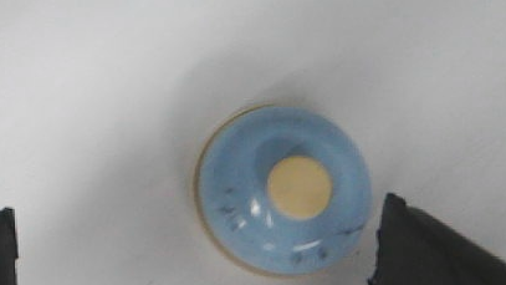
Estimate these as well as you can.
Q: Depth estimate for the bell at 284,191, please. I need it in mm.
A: Estimated at 186 mm.
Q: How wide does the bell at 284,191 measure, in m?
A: About 0.056 m, judging by the image.
